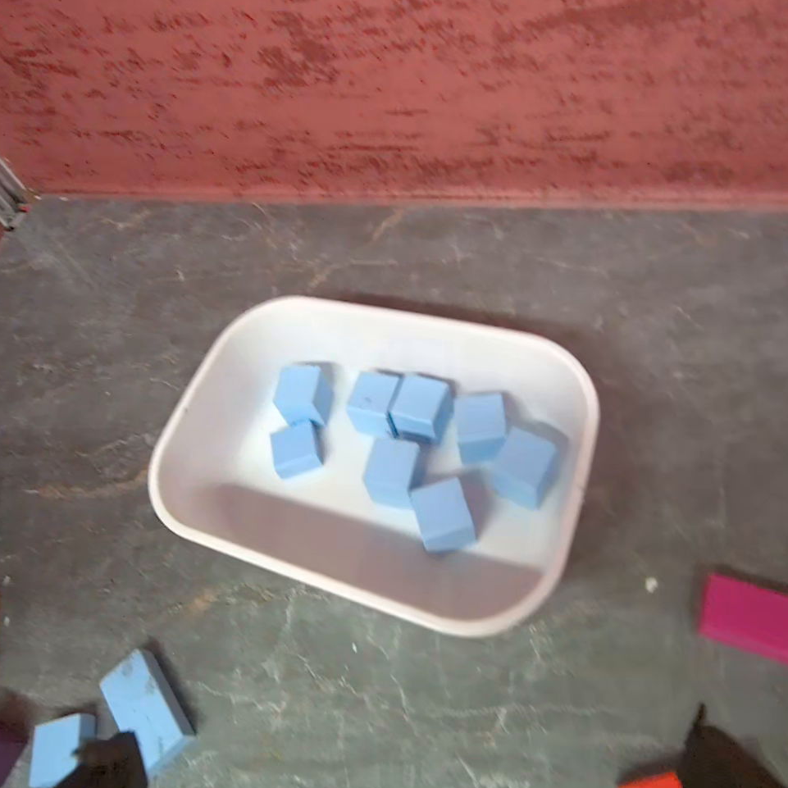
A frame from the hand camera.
- Seen from the camera, is the motion right or left when the hand shifts sideways from where the matte sky-blue square-faced block near <303, 397> is to where the blue cube near <527, 455> is?
- Right.
- Sweeping across the image from its left edge, which of the matte sky-blue square-faced block near <303, 397> or the blue cube near <527, 455> would the gripper draw level with first?
- The matte sky-blue square-faced block.
